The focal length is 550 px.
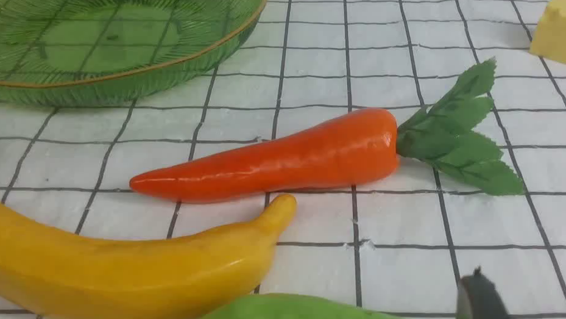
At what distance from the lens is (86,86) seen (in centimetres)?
35.4

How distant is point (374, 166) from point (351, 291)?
0.07 m

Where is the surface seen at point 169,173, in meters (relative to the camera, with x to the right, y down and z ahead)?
(-0.060, 0.008, 0.299)

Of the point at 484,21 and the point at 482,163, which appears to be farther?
the point at 484,21

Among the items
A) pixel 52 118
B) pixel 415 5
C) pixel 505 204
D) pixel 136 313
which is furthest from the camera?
pixel 415 5

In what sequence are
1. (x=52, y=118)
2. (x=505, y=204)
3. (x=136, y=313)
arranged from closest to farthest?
(x=136, y=313) → (x=505, y=204) → (x=52, y=118)

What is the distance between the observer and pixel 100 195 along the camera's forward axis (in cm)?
31.5

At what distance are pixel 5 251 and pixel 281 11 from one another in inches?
11.71

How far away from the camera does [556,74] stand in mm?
368

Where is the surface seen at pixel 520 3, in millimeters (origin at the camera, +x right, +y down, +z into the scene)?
(193, -127, 445)

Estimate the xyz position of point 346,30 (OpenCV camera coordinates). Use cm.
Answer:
(5.0, -10.1, 43.4)

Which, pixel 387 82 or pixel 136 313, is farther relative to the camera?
pixel 387 82

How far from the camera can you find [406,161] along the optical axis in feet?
1.03

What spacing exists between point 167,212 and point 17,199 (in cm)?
8.6

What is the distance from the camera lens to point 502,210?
281mm

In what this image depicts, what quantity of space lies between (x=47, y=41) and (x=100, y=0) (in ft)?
0.22

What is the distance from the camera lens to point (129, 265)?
0.23 meters

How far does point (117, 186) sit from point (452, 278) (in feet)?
0.62

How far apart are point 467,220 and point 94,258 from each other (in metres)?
0.18

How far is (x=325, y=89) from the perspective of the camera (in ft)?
1.23

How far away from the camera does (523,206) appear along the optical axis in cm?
28.2

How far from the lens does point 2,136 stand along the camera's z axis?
1.182 feet

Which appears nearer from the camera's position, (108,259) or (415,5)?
(108,259)
